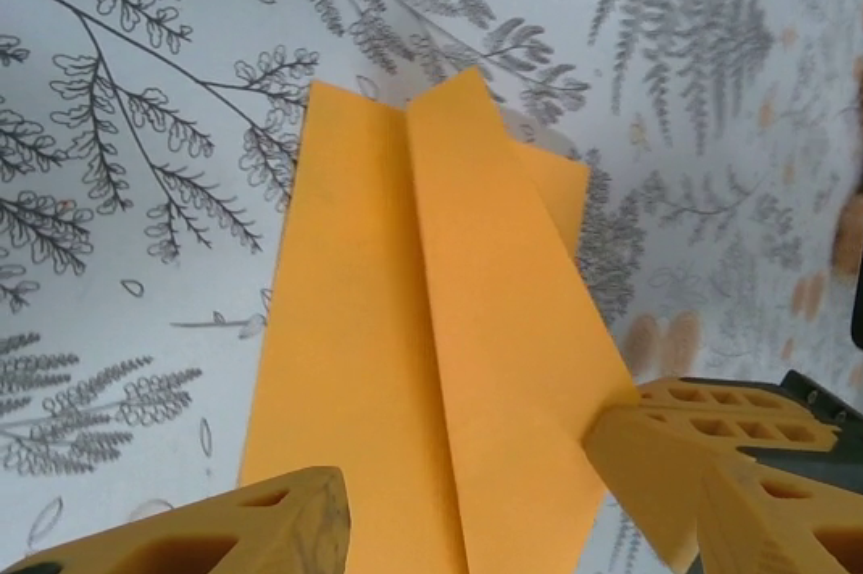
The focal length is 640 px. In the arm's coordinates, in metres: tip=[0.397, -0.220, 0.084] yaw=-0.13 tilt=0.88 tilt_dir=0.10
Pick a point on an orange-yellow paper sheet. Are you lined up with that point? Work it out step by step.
Orange-yellow paper sheet: pixel (349, 394)
Where the gripper would land if it went straight down: (270, 364)
Error right in the image: about 0.019 m
Error up in the image: about -0.015 m
Image right, in the arm's axes = (cos(yaw), sin(yaw)) = (cos(-0.13), sin(-0.13)) = (0.992, -0.130)
Image up, in the arm's axes = (-sin(yaw), cos(yaw)) = (0.130, 0.992)
Move = error right * image right + error up * image up = 0.019 * (0.992, -0.130) + (-0.015) * (0.130, 0.992) = (0.017, -0.017) m
Target = tip + move = (0.397, -0.220) + (0.017, -0.017) = (0.414, -0.237) m
Length of the move = sqrt(0.017^2 + (-0.017)^2) = 0.024 m
Lined up (within 0.02 m)? 0.024 >= 0.02, so no
